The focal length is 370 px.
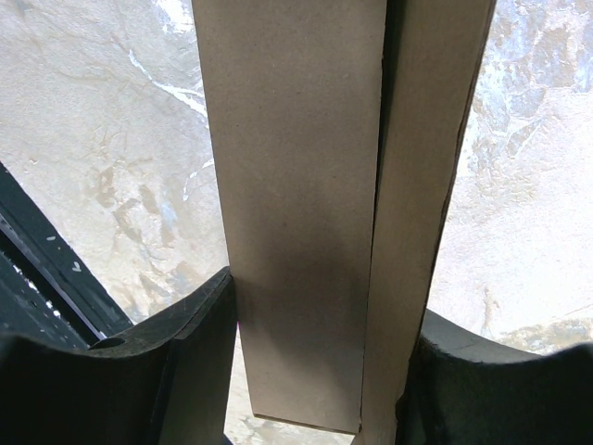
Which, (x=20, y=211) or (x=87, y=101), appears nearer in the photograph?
(x=87, y=101)

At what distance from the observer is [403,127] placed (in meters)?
0.085

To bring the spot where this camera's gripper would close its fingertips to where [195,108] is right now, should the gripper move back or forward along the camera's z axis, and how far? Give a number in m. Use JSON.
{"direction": "forward", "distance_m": 0.045}

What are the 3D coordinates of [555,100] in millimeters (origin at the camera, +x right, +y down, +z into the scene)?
(131, -66, 187)

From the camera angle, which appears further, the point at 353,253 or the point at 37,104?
the point at 37,104

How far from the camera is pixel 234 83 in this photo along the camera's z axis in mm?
97

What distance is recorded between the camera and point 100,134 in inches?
7.93

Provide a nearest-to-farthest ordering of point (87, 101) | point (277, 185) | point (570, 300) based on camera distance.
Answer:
point (277, 185) → point (87, 101) → point (570, 300)

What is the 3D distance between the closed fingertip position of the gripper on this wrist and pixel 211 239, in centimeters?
9.8

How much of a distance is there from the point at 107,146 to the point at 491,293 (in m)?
0.254

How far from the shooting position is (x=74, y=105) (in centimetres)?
19.5

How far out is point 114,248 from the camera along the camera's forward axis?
0.233 meters

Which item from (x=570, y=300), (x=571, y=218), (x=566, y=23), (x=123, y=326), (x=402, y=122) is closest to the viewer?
(x=402, y=122)

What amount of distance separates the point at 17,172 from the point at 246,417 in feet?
0.796

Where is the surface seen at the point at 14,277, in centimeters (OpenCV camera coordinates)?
(-19.4, 3.3, 24.2)

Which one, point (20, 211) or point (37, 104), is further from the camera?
point (20, 211)

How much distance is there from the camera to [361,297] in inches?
4.78

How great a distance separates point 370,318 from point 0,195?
0.240 meters

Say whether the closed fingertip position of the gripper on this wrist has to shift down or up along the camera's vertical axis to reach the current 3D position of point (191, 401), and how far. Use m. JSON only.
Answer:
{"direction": "down", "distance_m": 0.018}

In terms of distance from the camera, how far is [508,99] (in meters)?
0.188

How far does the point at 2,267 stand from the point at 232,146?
228 millimetres

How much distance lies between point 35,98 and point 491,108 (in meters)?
0.243

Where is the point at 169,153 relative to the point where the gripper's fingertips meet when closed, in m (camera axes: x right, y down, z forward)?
(-0.075, -0.060, 0.056)

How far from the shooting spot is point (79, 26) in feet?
0.584

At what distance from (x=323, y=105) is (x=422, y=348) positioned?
6.3 cm

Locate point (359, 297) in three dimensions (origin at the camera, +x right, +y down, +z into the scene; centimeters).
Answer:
(1.9, 2.3, 12.3)

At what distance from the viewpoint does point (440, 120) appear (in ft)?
0.221
